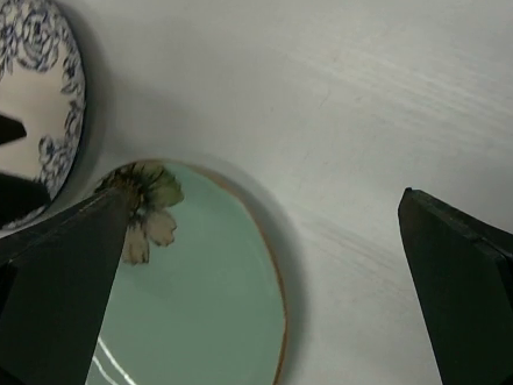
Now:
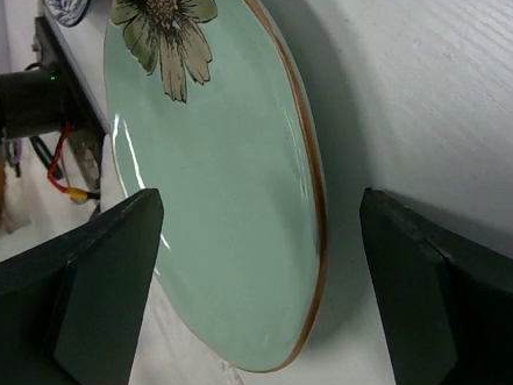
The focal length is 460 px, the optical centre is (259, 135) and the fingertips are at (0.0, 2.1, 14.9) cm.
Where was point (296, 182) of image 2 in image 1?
[263, 284]
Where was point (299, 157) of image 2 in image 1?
[265, 267]
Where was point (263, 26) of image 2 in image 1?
[233, 195]
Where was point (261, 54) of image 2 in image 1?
[228, 212]
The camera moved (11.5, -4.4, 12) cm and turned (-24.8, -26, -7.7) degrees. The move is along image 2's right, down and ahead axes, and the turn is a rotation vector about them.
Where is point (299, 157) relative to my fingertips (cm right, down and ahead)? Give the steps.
Same point in image 1: (265, 267)
Lens distortion: small
Corrected for the turn = (265, 267) rotated by (24.8, 26, 7.7) degrees = (484, 79)
Disparity in x = 484 - 299 = 185 px
Pixels from centre = 484 - 259 = 225 px
Depth = (focal length · move right - pixels from centre · move ahead) / disparity = (460 · 11.5 - 225 · 12) / 185 = (5290 - 2700) / 185 = 2590 / 185 = 14.0 cm
Right of the camera = (x - centre x) · depth / focal length = (299 - 259) · 14.0 / 460 = 1.2 cm
Down from the camera = (y - centre y) · depth / focal length = (157 - 135) · 14.0 / 460 = 0.7 cm
Offset = (right, down, depth) - fingertips = (1.2, 0.7, 14.0) - (0.0, 2.1, 14.9) = (1.2, -1.4, -0.9) cm
Would closing now pinch that exact spot? maybe
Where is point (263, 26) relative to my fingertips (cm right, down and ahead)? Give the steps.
Same point in image 1: (233, 195)
Lens distortion: small
Corrected for the turn = (233, 195) rotated by (24.8, 26, 7.7) degrees = (464, -4)
Disparity in x = 464 - 263 = 201 px
Pixels from centre = 464 - 259 = 205 px
Depth = (focal length · move right - pixels from centre · move ahead) / disparity = (460 · 11.5 - 205 · 12) / 201 = (5290 - 2460) / 201 = 2830 / 201 = 14.1 cm
Right of the camera = (x - centre x) · depth / focal length = (263 - 259) · 14.1 / 460 = 0.1 cm
Down from the camera = (y - centre y) · depth / focal length = (26 - 135) · 14.1 / 460 = -3.3 cm
Offset = (right, down, depth) - fingertips = (0.1, -3.3, 14.1) - (0.0, 2.1, 14.9) = (0.1, -5.4, -0.8) cm
Would closing now pinch that exact spot? no
